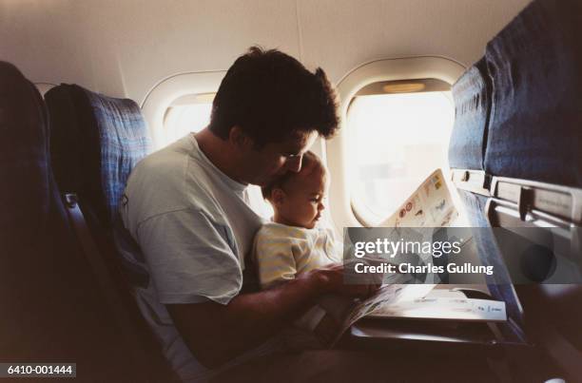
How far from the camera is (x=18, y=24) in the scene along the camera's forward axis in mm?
1613

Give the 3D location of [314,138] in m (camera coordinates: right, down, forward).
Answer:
(0.07, -0.15, 1.16)

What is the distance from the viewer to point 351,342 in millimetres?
945

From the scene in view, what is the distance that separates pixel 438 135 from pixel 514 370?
40.7 inches

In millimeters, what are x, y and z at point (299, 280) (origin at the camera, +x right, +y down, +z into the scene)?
(20, 220, 1006)

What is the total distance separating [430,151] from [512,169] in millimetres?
1007

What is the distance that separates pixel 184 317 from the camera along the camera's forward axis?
0.85 meters

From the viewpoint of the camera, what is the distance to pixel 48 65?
1659mm

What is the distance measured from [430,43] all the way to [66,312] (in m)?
1.37

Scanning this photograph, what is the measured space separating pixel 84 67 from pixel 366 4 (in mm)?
1127

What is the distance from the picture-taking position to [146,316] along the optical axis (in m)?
0.98

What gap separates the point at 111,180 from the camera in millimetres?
976

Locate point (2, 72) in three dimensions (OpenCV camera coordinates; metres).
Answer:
(-0.51, -0.21, 0.73)

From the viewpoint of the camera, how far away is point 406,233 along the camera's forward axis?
1.15 meters

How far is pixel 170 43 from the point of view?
1568mm

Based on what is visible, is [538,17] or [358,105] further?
[358,105]

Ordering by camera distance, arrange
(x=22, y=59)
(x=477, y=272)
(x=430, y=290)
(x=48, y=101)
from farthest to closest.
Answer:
(x=22, y=59)
(x=477, y=272)
(x=430, y=290)
(x=48, y=101)

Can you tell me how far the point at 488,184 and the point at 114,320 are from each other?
865mm

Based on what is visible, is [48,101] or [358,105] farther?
[358,105]

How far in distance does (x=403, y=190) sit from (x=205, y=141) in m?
0.99

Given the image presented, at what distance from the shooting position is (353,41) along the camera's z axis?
1478 mm

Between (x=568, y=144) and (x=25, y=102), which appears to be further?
(x=25, y=102)

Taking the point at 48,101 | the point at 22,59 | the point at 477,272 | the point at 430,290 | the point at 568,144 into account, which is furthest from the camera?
the point at 22,59
